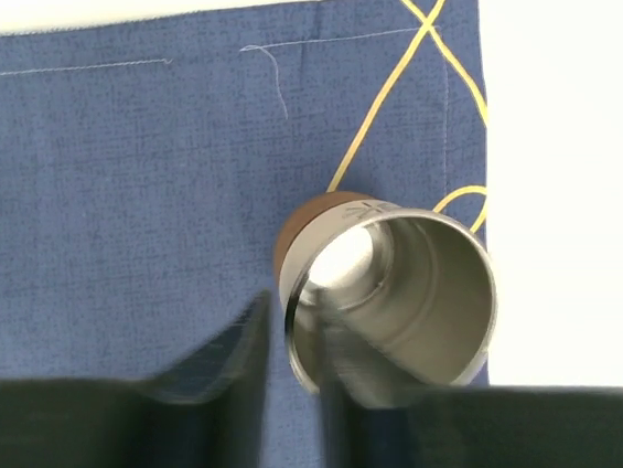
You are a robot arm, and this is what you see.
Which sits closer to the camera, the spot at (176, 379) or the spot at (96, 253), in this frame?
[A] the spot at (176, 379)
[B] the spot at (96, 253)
[A]
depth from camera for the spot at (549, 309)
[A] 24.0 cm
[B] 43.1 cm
[A]
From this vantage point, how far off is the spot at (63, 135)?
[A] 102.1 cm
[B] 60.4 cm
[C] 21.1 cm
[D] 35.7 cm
[C]
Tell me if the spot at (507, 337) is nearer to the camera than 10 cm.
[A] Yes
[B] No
[B]
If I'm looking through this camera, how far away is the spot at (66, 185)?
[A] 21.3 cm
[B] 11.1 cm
[A]
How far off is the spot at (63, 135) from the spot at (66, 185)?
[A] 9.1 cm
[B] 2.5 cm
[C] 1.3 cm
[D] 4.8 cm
[B]
